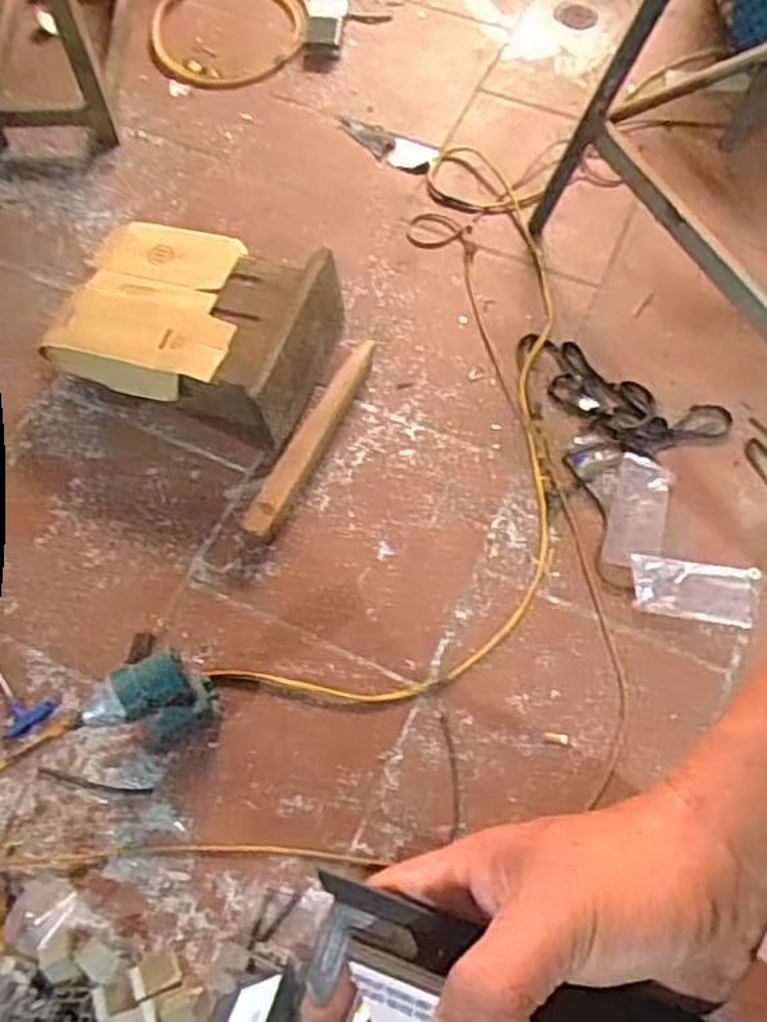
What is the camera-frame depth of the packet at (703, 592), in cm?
123.1
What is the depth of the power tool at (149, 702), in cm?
105.1
